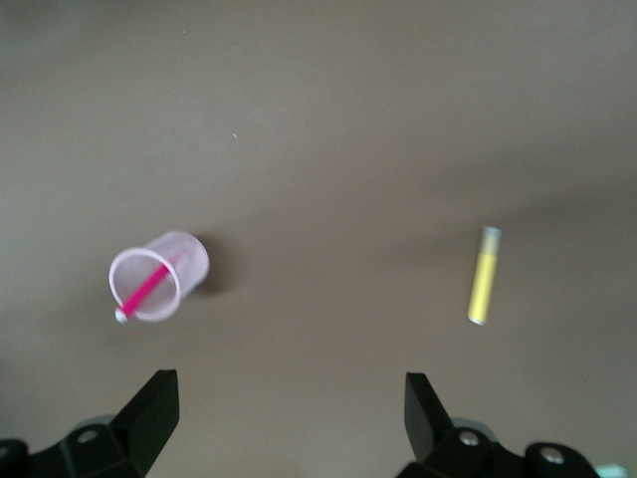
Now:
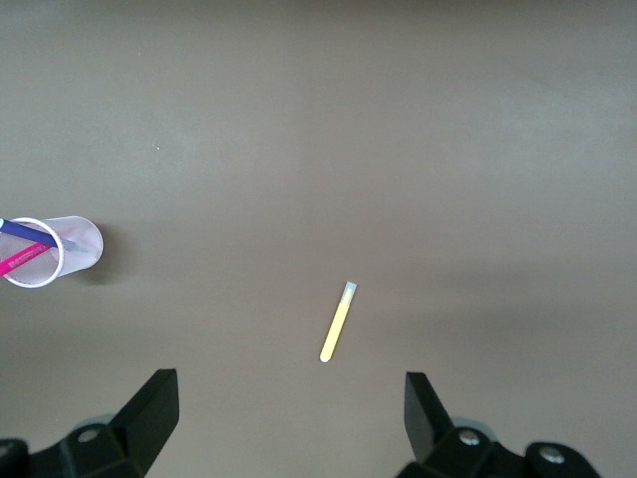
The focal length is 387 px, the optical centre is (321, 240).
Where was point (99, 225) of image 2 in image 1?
[198, 235]
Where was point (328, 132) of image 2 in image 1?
[425, 54]
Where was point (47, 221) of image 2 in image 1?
[152, 248]
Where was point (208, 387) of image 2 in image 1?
[354, 371]
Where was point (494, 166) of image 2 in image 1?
out of view
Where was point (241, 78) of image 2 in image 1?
[303, 21]
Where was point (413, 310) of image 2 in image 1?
[573, 239]
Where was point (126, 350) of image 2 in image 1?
[262, 351]
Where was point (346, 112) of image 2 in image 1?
[442, 20]
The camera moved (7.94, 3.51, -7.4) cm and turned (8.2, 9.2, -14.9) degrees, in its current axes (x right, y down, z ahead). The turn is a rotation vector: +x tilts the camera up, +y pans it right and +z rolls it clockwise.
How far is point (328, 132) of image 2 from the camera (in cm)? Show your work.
Same point in image 1: (425, 54)
Lens distortion: small
Corrected for the turn = (425, 54) rotated by (-8.2, -9.2, 14.9) degrees = (391, 145)
Disparity in x = 391 − 328 = 63 px
Pixels from centre = 391 − 321 = 70 px
Depth = (focal length × move right − pixels from centre × move ahead) ÷ disparity = (387 × 7.94 − 70 × (-7.4)) ÷ 63 = (3072.78 − (-518)) ÷ 63 = 3590.78 ÷ 63 = 57.0 cm
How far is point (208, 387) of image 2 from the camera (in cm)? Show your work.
Same point in image 1: (354, 371)
Lens distortion: small
Corrected for the turn = (354, 371) rotated by (-8.2, -9.2, 14.9) degrees = (248, 433)
Disparity in y = 433 − 387 = 46 px
Pixels from centre = 433 − 240 = 193 px
Depth = (focal length × move down − pixels from centre × move ahead) ÷ disparity = (387 × 3.51 − 193 × (-7.4)) ÷ 46 = (1358.37 − (-1428.2)) ÷ 46 = 2786.57 ÷ 46 = 60.6 cm
